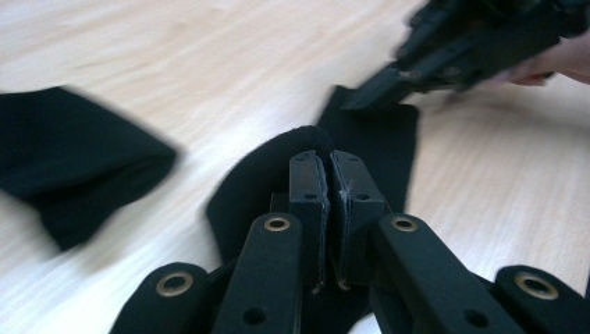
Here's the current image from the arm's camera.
Query: how about the spot at pixel column 70, row 247, is it farther than 6 centimeters from the camera
Options: Yes | No
Result: Yes
Query: distance from camera to the spot at pixel column 124, row 149?
Options: 16 centimeters | 8 centimeters
Result: 16 centimeters
Query: How far back from the lens is the spot at pixel column 170, row 99?
Options: 33 centimeters | 14 centimeters | 51 centimeters | 22 centimeters
Result: 22 centimeters
